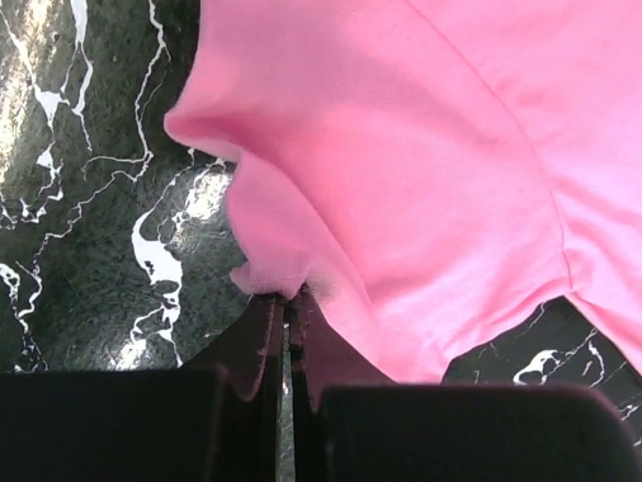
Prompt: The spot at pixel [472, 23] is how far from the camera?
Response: Looks like 17.4 centimetres.

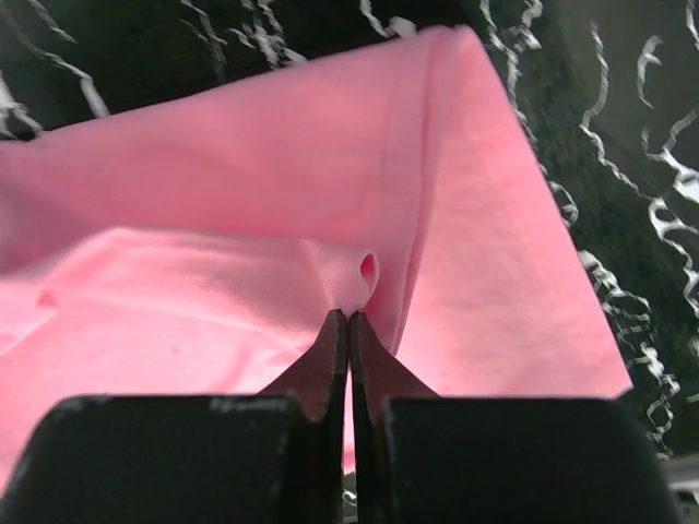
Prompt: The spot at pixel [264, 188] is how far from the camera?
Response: Looks like 21.5 centimetres.

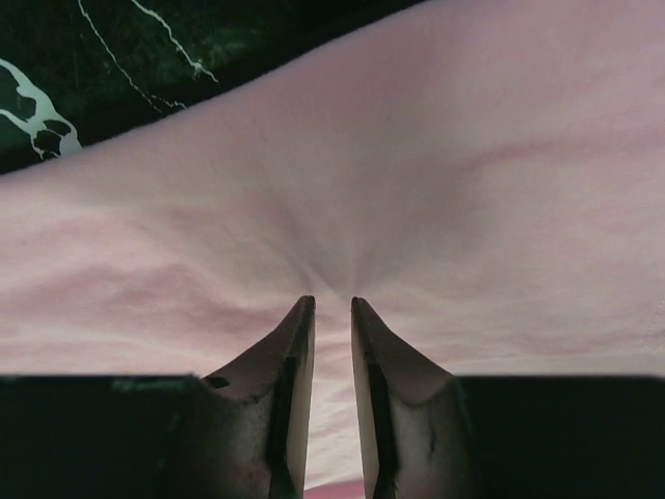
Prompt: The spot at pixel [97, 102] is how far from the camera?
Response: Looks like 10.5 centimetres.

